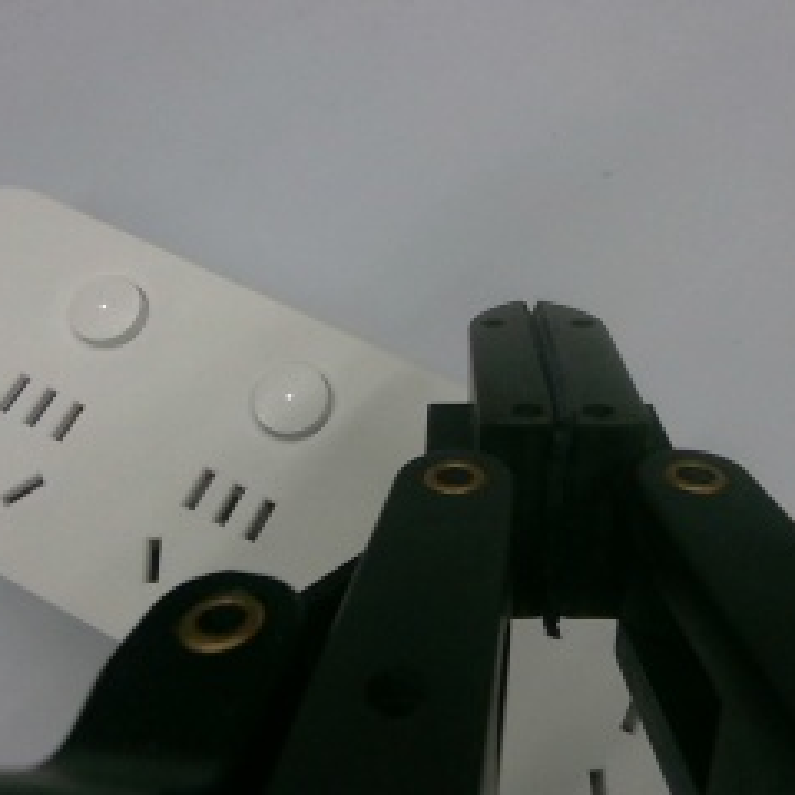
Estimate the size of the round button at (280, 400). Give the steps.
Physical size ~ 1.5 cm
Edge pixels: (253, 400), (329, 400)
Size in the image = 329 - 253 = 76 px
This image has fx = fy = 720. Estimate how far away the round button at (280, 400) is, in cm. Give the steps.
Distance = focal length * physical size / size in the image = 720 * 1.5 / 76 = 14.2 cm
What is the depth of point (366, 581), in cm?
6.2
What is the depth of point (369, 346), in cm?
14.3
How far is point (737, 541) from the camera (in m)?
0.067
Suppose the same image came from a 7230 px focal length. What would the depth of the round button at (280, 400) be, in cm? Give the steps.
Distance = focal length * physical size / size in the image = 7230 * 1.5 / 76 = 142.7 cm
